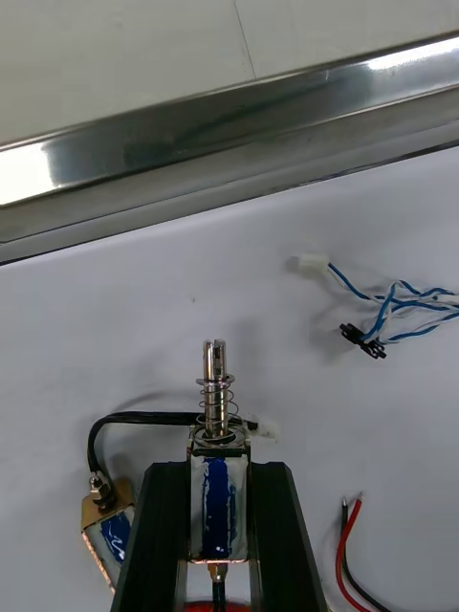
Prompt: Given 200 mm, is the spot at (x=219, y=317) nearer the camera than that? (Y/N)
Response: Y

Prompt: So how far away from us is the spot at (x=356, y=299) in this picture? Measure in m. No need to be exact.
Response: About 0.12 m

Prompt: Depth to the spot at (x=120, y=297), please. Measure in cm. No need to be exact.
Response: About 11 cm

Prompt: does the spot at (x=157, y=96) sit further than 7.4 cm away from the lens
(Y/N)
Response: Y

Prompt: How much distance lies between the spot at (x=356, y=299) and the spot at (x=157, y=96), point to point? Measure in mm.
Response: About 86 mm

